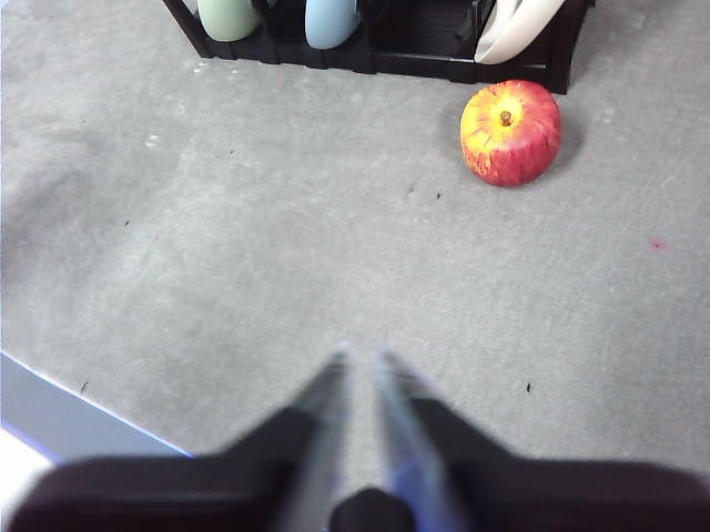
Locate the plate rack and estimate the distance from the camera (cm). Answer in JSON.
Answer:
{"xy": [445, 44], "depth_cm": 47.1}

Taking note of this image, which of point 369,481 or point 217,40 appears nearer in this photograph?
point 369,481

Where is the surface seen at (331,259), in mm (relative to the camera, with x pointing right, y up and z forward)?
(-27, 4, 405)

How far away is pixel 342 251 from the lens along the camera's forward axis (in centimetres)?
40.6

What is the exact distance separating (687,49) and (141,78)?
55.4 centimetres

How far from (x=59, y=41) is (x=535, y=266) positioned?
695 millimetres

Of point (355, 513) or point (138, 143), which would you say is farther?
point (138, 143)

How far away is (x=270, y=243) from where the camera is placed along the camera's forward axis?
16.84 inches

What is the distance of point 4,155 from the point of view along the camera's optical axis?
59.0 centimetres

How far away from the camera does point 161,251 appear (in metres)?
0.46

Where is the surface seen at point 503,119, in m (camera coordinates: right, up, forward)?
(0.096, 0.101, 0.347)

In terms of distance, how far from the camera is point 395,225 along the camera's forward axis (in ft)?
1.33

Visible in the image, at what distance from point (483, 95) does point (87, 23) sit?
0.60 m

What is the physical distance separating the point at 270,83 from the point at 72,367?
1.074 feet

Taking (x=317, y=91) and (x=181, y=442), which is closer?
(x=181, y=442)

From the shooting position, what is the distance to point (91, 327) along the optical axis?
1.434 ft

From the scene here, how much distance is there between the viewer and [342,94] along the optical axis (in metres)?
0.49

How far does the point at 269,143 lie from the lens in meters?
0.48
